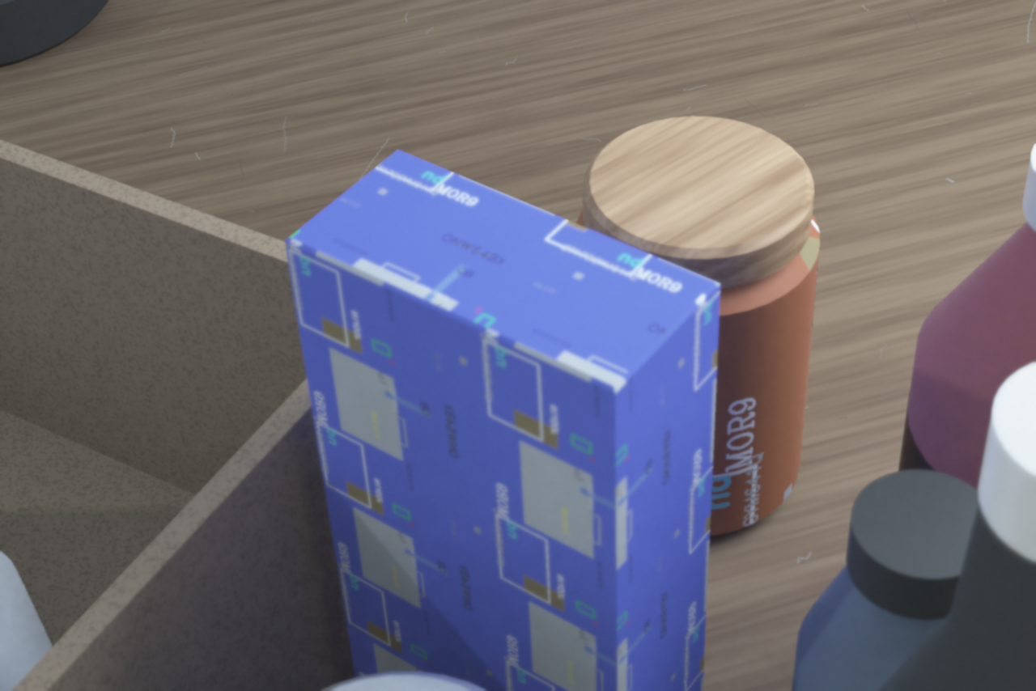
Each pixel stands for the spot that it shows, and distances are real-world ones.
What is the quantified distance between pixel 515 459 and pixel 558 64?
15.75 inches

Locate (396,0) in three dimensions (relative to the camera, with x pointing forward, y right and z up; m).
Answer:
(0.804, -0.053, 0.150)

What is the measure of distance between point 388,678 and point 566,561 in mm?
46

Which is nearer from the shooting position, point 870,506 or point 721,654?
point 870,506

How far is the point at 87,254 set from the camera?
534 millimetres

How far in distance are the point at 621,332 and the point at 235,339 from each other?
0.185 m

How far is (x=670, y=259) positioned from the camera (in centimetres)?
49.3

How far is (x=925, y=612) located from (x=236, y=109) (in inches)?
17.58

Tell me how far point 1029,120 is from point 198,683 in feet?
1.399

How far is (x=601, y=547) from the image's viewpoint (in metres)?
0.387

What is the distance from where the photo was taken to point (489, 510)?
0.406 meters

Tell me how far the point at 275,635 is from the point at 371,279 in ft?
0.413

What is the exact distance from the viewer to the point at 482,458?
0.395 metres

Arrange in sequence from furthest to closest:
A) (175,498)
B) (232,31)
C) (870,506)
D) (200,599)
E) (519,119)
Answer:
(232,31) → (519,119) → (175,498) → (200,599) → (870,506)

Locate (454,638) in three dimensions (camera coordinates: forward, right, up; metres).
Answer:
(0.448, -0.015, -0.071)

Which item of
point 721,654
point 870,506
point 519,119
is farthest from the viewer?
point 519,119

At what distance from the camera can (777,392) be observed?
531mm

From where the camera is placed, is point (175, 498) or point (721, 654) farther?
point (175, 498)

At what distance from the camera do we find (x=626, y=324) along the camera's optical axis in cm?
36.7

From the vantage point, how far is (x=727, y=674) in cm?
53.0

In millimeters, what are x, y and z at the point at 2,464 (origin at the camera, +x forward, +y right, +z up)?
(600, -167, -38)

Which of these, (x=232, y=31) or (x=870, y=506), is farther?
(x=232, y=31)

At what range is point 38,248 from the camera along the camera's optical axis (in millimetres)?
545
